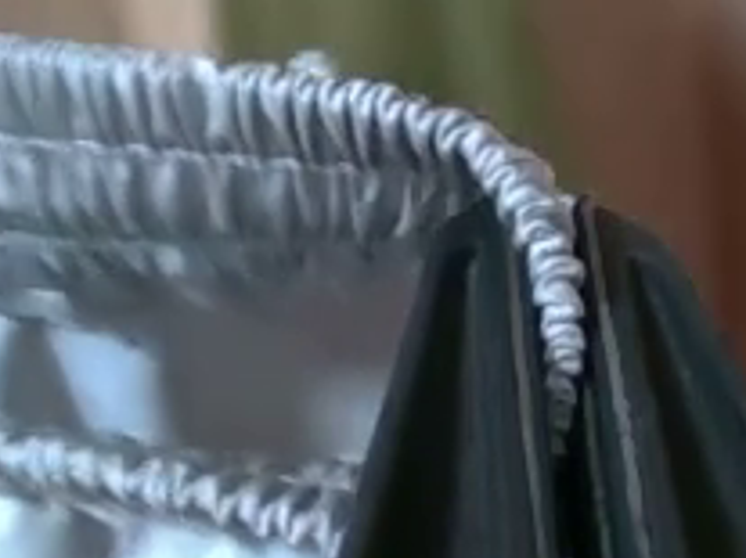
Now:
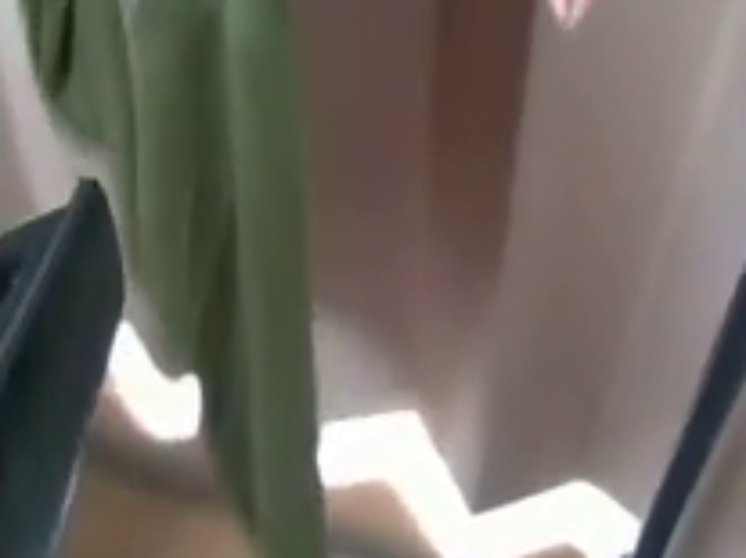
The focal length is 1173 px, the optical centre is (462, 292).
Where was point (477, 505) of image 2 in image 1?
out of view
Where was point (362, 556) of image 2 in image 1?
out of view
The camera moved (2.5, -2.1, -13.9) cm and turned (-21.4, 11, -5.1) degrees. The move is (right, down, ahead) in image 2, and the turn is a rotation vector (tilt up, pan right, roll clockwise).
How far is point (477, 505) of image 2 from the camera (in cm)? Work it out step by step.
Same point in image 1: out of view, so can't triangulate
Depth ≈ 113.8 cm
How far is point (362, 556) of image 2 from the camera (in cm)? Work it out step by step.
Same point in image 1: out of view, so can't triangulate
Depth ≈ 110.4 cm
